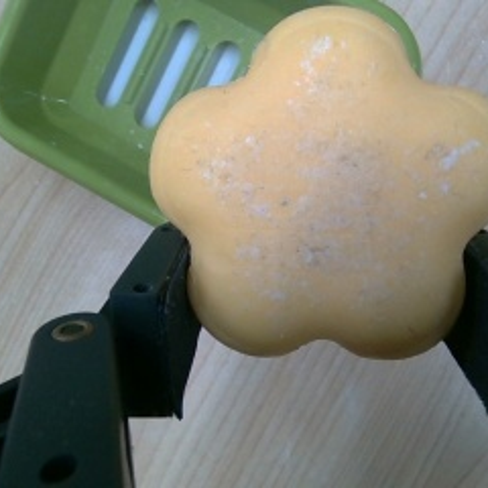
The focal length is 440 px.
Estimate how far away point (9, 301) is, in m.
0.190
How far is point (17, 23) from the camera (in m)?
0.134
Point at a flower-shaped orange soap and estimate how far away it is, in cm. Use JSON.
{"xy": [334, 165], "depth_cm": 7.0}
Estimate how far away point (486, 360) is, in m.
0.076
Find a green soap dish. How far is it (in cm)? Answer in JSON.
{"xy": [94, 62], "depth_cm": 15.5}
